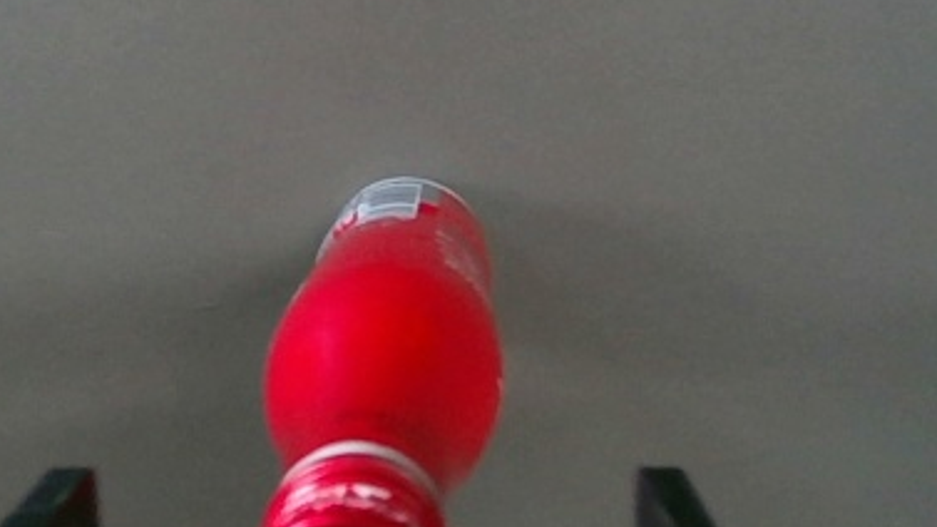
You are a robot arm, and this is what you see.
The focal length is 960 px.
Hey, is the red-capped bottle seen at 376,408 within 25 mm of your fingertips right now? yes
